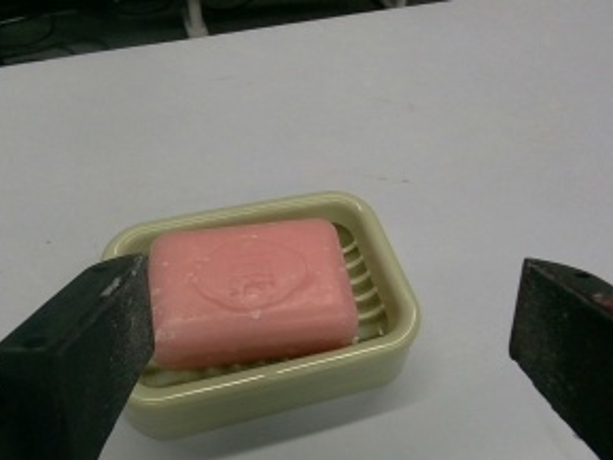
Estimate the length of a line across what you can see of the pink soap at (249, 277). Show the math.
Real span ≈ 5.4 cm
Endpoints: (244, 225), (258, 360)
Span in the image = √((258 - 244)² + (360 - 225)²) = 136 px
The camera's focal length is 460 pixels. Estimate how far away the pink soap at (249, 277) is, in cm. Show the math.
Distance = focal length × real span / span in the image = 460 × 5.4 / 136 = 18.3 cm
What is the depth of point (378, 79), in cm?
32.6
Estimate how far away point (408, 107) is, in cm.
30.8
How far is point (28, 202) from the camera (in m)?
0.248
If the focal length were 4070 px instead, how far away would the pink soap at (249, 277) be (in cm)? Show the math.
Distance = focal length × real span / span in the image = 4070 × 5.4 / 136 = 161.6 cm
